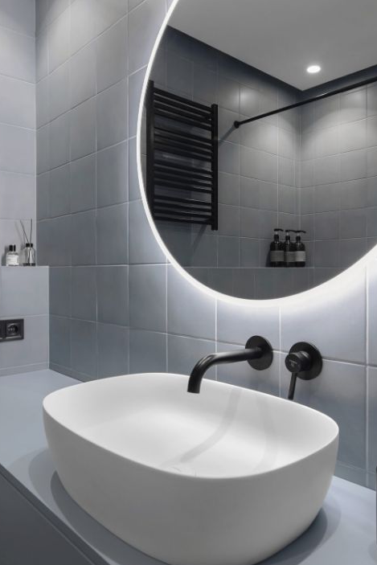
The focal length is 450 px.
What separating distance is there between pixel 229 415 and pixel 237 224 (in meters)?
0.48

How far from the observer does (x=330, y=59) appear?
959mm

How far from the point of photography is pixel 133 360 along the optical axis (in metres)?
1.53

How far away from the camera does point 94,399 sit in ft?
3.72

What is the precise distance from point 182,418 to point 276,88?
84 centimetres

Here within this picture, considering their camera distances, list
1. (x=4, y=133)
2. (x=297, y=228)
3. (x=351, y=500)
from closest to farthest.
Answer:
1. (x=351, y=500)
2. (x=297, y=228)
3. (x=4, y=133)

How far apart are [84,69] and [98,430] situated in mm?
1369

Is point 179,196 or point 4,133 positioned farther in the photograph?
point 4,133

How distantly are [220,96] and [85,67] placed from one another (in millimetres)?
812

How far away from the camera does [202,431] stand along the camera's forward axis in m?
1.07

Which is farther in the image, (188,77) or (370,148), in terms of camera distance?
(188,77)

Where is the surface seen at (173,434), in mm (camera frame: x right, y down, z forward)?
(-34, 361, 1086)

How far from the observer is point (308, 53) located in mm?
997

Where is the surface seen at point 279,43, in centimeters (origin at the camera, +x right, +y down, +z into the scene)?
(22, -56, 105)

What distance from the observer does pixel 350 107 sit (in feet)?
3.06

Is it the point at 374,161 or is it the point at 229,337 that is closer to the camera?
the point at 374,161

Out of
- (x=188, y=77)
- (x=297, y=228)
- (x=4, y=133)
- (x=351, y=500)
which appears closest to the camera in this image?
(x=351, y=500)

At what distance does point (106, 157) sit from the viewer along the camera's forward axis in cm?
164

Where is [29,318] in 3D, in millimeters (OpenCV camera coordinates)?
(-682, 155, 1986)

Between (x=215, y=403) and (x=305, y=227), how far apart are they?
47 centimetres

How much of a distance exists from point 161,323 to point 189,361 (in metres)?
0.16

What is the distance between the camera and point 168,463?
3.11 feet

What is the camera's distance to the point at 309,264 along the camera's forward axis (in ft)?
3.27
